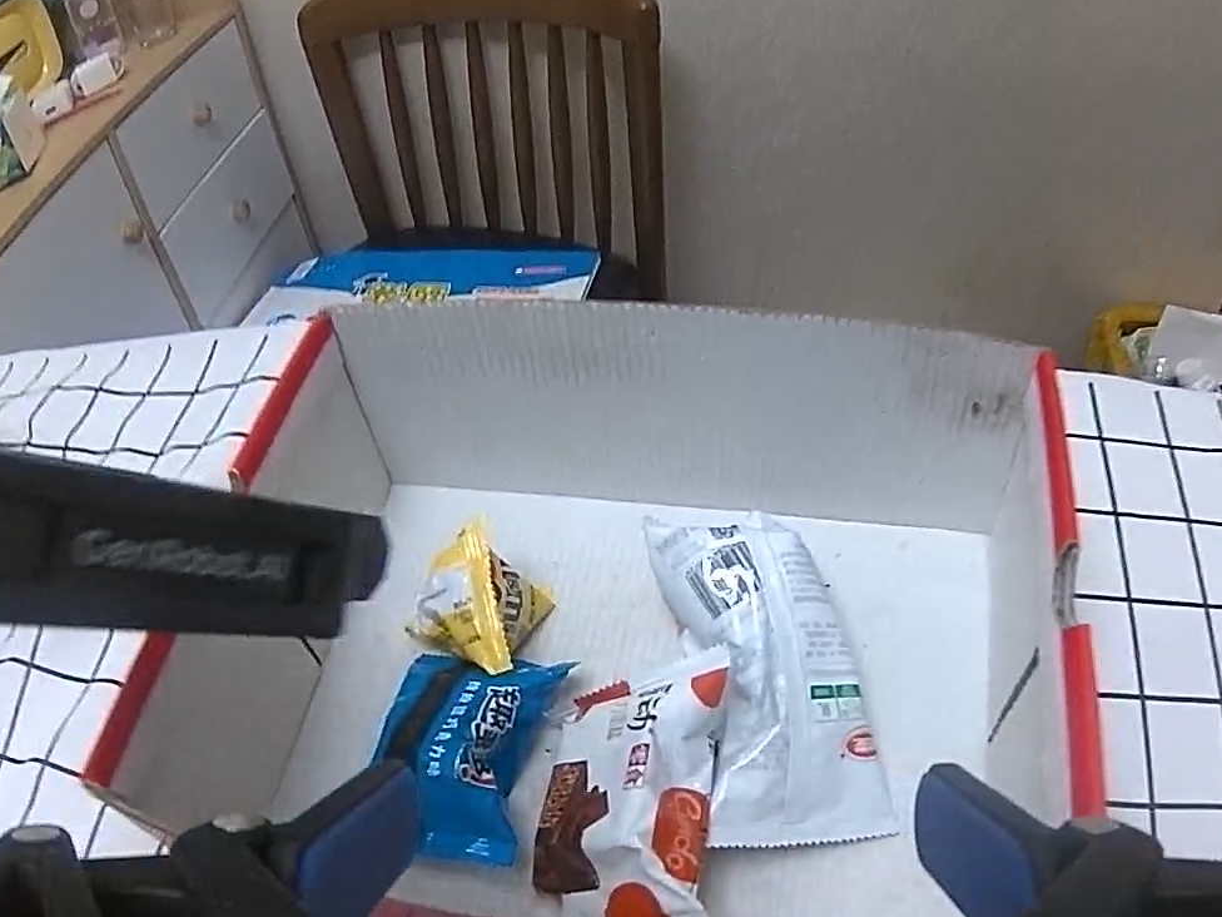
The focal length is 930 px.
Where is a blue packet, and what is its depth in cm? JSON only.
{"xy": [457, 725], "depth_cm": 31.1}
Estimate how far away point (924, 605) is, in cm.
36.8
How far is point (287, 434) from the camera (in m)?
0.322
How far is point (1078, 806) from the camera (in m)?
0.214
